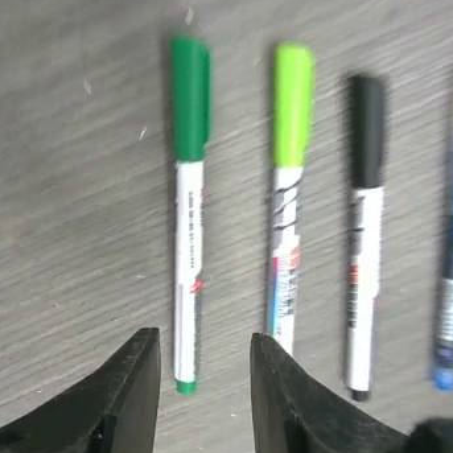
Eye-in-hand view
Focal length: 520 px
the green pen cap at <293, 60> - width (cm) = 1.3
true length of the green pen cap at <293, 60> (cm) = 4.2
estimated depth of the green pen cap at <293, 60> (cm) = 17.7
